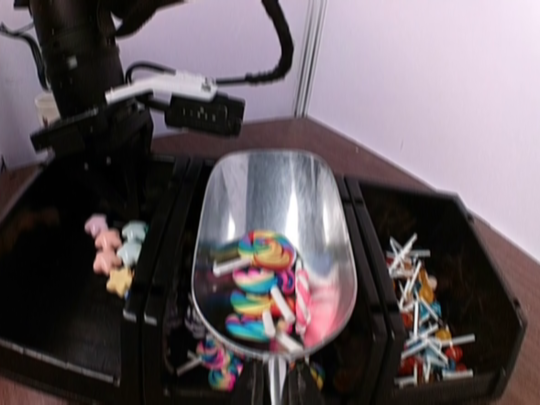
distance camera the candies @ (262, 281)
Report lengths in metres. 0.117 m
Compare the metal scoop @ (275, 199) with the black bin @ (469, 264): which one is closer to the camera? the metal scoop
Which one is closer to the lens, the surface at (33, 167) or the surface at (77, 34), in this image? the surface at (77, 34)
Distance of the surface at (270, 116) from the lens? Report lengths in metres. 0.788 m
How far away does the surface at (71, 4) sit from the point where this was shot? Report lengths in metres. 0.142 m
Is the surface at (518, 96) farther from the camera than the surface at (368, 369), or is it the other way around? the surface at (518, 96)
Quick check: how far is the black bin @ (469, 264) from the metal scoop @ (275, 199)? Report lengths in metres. 0.187 m
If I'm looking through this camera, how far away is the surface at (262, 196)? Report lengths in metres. 0.151 m
